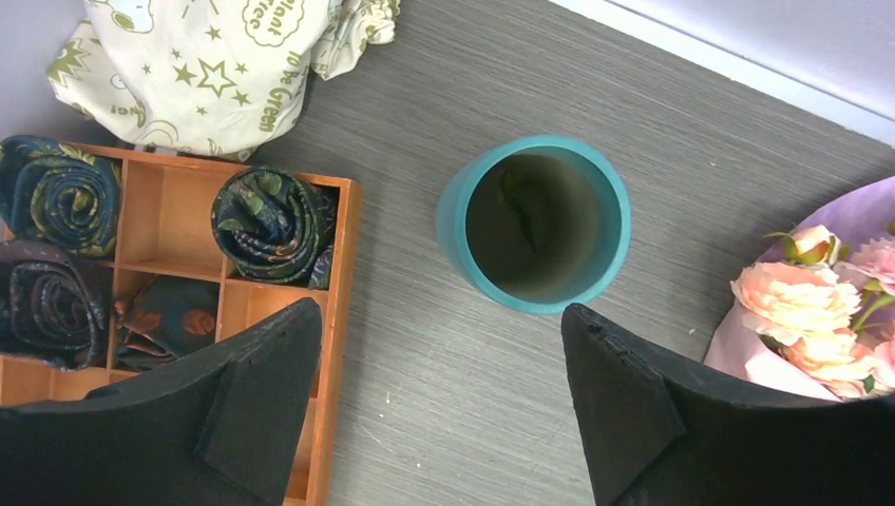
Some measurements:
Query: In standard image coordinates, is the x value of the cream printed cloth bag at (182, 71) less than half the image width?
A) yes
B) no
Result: A)
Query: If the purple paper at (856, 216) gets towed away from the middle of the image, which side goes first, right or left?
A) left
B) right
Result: B)
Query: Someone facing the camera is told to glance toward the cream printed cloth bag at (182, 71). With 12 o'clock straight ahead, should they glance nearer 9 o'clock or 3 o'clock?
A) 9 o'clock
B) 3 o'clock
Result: B)
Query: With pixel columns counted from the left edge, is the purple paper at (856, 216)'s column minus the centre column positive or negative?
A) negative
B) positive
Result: B)
